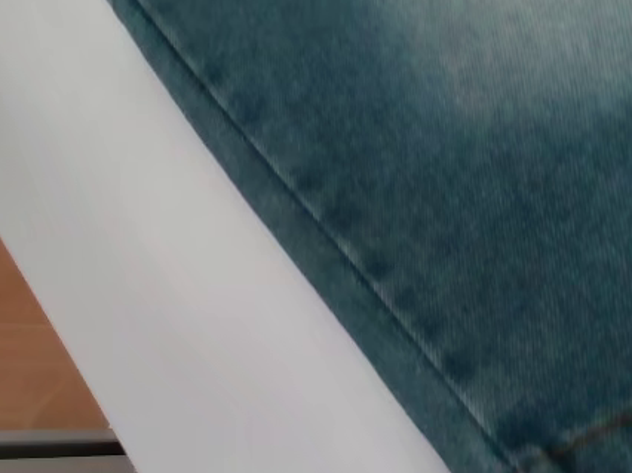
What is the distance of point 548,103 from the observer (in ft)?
0.742

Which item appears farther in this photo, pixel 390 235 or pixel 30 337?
pixel 30 337

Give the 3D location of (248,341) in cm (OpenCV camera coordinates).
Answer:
(-2.0, 3.0, 26.0)

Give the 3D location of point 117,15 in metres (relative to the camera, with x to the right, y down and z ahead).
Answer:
(-0.067, -0.075, 0.303)

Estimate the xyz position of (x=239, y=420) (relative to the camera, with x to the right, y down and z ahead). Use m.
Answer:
(-0.022, 0.052, 0.258)

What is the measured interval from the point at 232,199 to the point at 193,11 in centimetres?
6.4

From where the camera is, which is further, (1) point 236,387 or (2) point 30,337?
(2) point 30,337

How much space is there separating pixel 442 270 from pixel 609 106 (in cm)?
5.7

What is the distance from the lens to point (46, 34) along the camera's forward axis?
0.326 metres

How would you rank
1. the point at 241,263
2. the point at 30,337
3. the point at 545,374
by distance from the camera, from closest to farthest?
the point at 545,374 < the point at 241,263 < the point at 30,337

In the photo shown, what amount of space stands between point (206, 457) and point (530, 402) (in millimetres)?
97

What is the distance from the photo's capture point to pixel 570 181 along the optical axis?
0.722 ft

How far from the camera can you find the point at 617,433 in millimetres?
204

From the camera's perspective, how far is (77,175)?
1.006ft

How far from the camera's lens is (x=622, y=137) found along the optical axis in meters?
0.216

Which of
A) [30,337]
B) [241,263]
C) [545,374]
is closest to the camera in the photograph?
[545,374]

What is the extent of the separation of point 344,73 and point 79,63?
0.109 meters

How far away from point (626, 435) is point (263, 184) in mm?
120

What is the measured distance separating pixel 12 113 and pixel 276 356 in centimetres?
14.7

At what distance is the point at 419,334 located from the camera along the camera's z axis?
23.2 cm

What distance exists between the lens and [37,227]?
0.313 meters

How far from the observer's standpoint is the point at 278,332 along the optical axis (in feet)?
0.841

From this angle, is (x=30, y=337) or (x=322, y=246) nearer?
(x=322, y=246)
